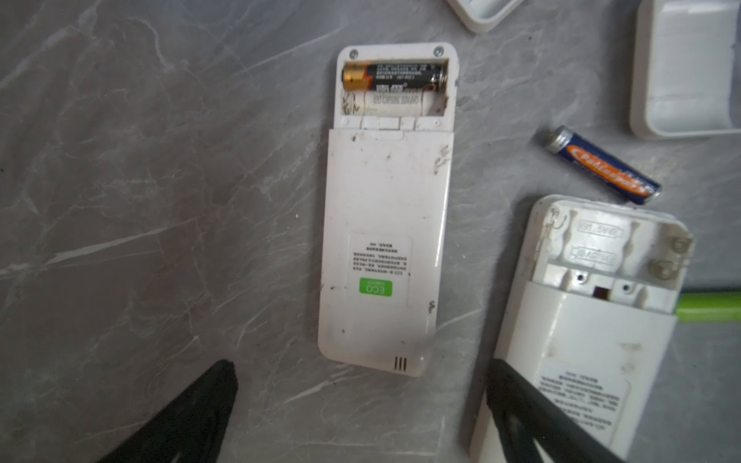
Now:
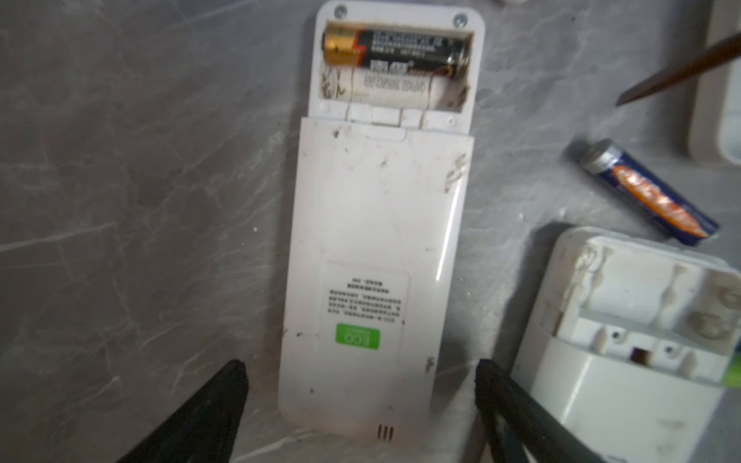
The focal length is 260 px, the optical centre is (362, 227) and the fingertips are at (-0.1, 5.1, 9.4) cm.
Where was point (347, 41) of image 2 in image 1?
[359, 74]
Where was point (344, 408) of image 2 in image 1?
[368, 343]
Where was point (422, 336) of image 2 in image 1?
[424, 284]
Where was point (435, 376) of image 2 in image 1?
[437, 318]
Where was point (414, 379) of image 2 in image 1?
[420, 319]
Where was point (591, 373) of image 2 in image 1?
[561, 307]
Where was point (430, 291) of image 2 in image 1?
[428, 248]
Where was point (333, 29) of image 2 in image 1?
[349, 66]
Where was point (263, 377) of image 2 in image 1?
[305, 332]
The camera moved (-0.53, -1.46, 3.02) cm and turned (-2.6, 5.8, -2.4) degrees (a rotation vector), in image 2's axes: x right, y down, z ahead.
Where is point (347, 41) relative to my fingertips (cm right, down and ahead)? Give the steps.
Same point in image 1: (359, 74)
Lens distortion: small, but non-square pixels can throw off triangulation
Estimated depth ≈ 8.2 cm
Right of the camera ≈ -0.4 cm
Down from the camera ≈ -5.5 cm
Offset = (right, down, depth) − fingertips = (-0.4, -5.5, 8.2) − (-0.1, 5.1, 9.4) = (-0.3, -10.6, -1.2) cm
Between the fingers? no
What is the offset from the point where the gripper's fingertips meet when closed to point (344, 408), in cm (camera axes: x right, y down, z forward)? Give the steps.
Same point in image 1: (368, 343)
Lens distortion: small
With the camera's turn undone = (368, 343) rotated by (2.6, -5.8, 2.4) degrees = (337, 329)
Parallax in y = 329 − 408 = -79 px
Pixels from centre = 329 − 227 = 102 px
Depth = (focal length × move down − pixels from centre × move ahead) ÷ parallax = (260 × (-1.46) − 102 × 3.02) ÷ (-79) = (-379.6 − 308.04) ÷ (-79) = -687.64 ÷ (-79) = 8.7 cm
Right of the camera ≈ -0.6 cm
Down from the camera ≈ 5.7 cm
Offset = (right, down, depth) − fingertips = (-0.6, 5.7, 8.7) − (-0.1, 5.1, 9.4) = (-0.5, 0.6, -0.7) cm
Between the fingers? yes
